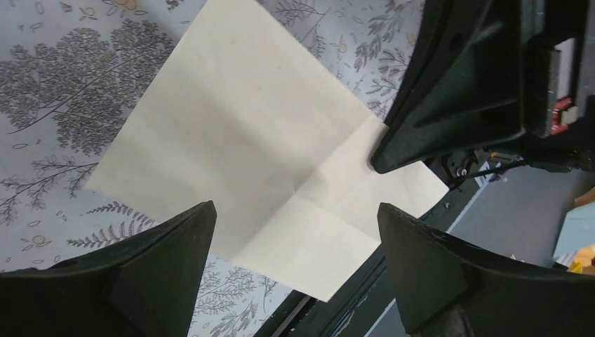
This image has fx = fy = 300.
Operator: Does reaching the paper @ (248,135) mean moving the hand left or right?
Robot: left
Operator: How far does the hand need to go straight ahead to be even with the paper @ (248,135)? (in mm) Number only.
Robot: 35
